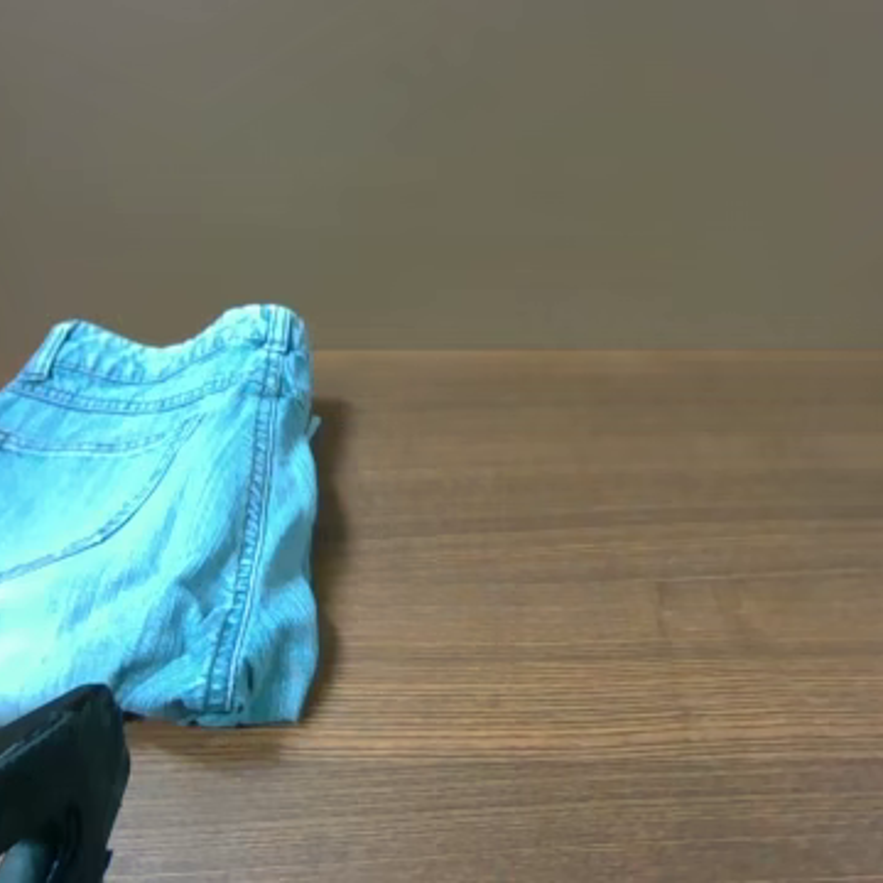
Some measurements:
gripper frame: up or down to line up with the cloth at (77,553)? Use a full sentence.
In gripper coordinates, pointing straight at the cloth at (77,553) requires the gripper to move down.
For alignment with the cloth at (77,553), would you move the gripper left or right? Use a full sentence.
To line up with the cloth, the gripper must shift left.
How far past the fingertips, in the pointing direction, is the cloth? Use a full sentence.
Along the tool axis, the cloth sits beyond the tool tip by 0.215 m.
